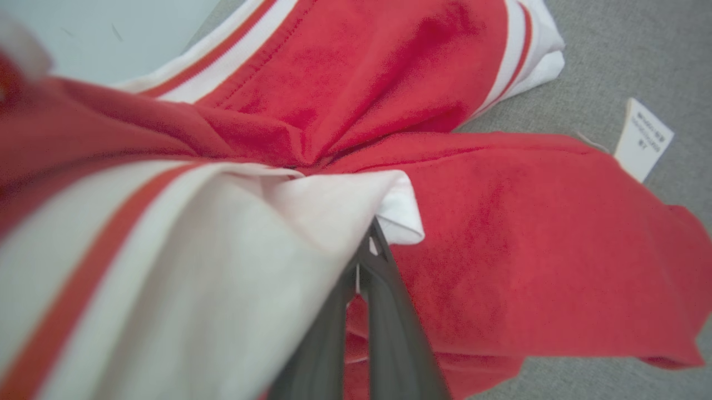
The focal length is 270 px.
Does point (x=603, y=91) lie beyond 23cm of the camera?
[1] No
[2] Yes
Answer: [1]
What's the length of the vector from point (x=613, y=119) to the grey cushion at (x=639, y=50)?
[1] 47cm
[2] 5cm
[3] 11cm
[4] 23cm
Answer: [2]
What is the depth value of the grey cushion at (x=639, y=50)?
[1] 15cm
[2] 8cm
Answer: [1]
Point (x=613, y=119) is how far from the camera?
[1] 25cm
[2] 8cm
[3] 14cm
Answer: [3]
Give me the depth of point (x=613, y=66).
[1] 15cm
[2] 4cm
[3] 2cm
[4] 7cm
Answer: [1]
